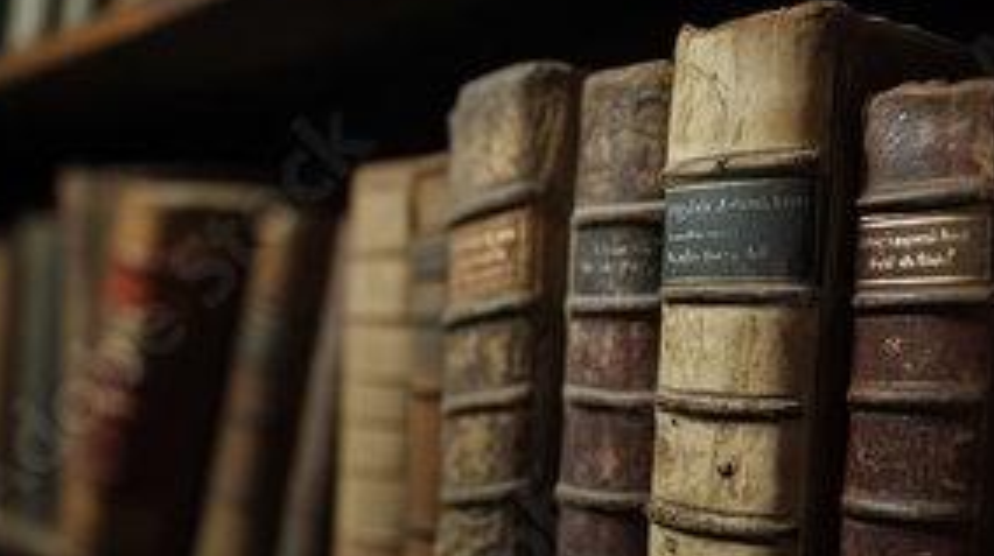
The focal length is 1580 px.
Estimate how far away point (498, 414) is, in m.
0.570
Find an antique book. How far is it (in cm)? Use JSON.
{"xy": [761, 365], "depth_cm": 48.2}
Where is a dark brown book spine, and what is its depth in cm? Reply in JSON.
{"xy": [939, 424], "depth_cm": 45.8}
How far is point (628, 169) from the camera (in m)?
0.531
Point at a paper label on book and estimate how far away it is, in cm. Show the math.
Location: (740, 232)
Endpoints: (666, 239), (813, 225)
Apparent span = sqrt((813 - 666)**2 + (239 - 225)**2) = 148 px
Physical span ~ 4.5 cm
Distance from the camera = focal length * physical span / apparent span = 1580 * 4.5 / 148 = 48.0 cm
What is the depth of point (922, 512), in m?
0.459
